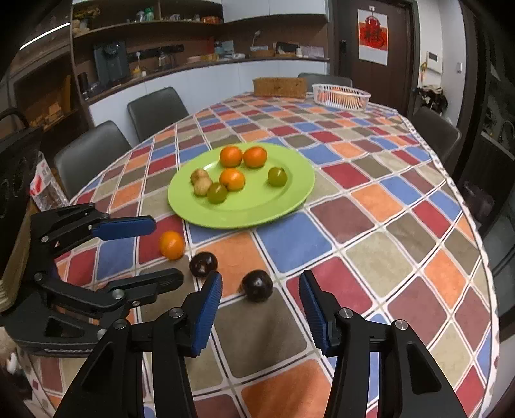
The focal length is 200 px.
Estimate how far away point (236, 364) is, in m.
0.131
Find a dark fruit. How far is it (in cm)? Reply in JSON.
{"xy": [256, 283], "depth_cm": 16.3}
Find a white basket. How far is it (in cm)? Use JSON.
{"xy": [342, 97], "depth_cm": 63.3}
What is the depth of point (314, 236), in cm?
22.1
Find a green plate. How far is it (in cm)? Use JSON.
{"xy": [258, 204], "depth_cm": 25.8}
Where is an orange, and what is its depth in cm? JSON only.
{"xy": [231, 177], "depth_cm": 26.8}
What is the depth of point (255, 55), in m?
1.541
